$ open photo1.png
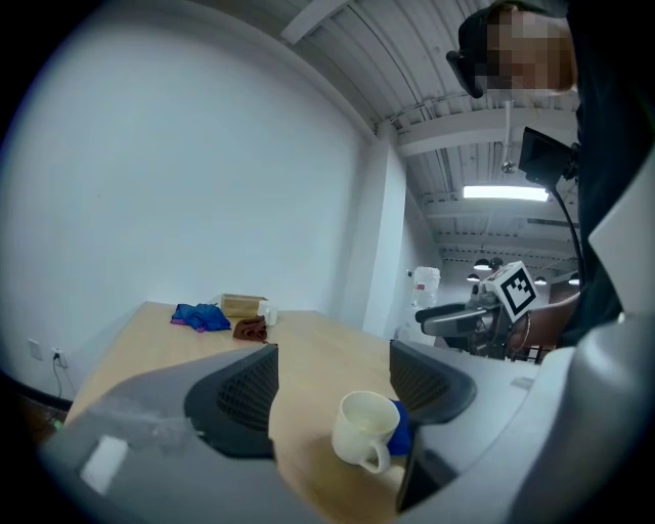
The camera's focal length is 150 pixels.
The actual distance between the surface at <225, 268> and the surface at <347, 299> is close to 96.8cm.
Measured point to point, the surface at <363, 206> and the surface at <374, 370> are 132.2cm apart.
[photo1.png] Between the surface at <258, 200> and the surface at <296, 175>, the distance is 32.5cm.
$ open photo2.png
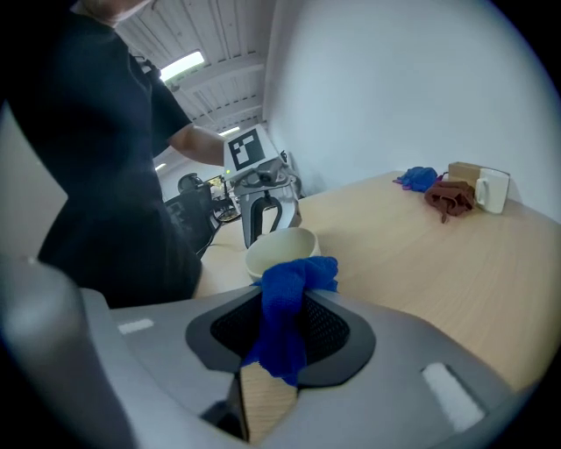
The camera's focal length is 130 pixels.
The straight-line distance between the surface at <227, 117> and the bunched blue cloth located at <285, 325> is 513.7cm.
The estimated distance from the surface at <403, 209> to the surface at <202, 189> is 162.7cm.
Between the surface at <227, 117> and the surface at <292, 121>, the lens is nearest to the surface at <292, 121>.
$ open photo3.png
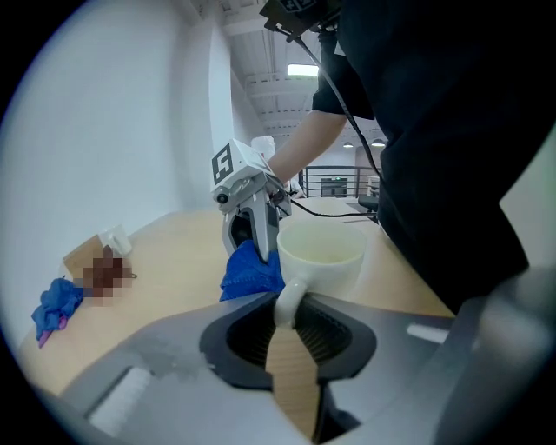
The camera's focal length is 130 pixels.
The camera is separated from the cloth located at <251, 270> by 12.9cm.
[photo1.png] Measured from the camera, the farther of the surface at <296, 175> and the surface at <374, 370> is the surface at <296, 175>.
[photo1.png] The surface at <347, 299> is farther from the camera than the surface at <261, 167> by 55.8cm.
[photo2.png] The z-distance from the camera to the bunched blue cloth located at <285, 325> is 8.9cm.
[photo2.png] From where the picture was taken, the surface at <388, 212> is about 29.6cm away.
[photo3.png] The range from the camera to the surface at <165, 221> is 54.0cm.
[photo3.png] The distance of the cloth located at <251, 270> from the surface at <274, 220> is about 7.4cm.
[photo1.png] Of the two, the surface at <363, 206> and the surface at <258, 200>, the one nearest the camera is the surface at <258, 200>.
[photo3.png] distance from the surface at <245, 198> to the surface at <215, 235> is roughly 22.1cm
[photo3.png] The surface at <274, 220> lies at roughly 17.4cm from the camera.
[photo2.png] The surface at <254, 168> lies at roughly 19.1cm from the camera.
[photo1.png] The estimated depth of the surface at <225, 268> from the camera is 69.8cm.
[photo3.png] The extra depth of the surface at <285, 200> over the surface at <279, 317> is 14.1cm.
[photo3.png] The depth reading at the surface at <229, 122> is 104.4cm.
